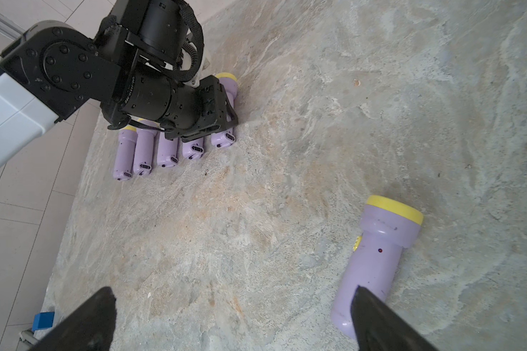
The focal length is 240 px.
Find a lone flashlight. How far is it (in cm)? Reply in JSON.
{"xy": [377, 255], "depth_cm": 21.8}
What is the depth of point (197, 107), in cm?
34.0
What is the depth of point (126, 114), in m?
0.281
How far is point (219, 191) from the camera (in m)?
0.394
